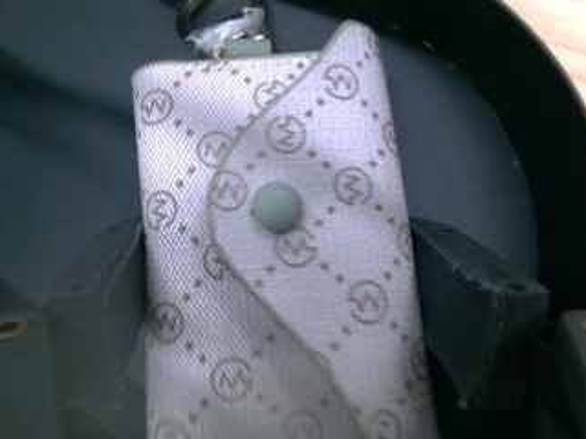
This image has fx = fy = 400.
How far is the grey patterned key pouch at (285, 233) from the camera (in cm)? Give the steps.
True span ≈ 5.3 cm
Edge pixels: (147, 239), (407, 228)
Span in the image = sqrt((407 - 147)^2 + (239 - 228)^2) = 260 px
Depth = focal length * true span / span in the image = 400 * 5.3 / 260 = 8.2 cm
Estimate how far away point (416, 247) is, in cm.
8.4
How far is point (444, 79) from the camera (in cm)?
10.6
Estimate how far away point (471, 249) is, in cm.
7.6
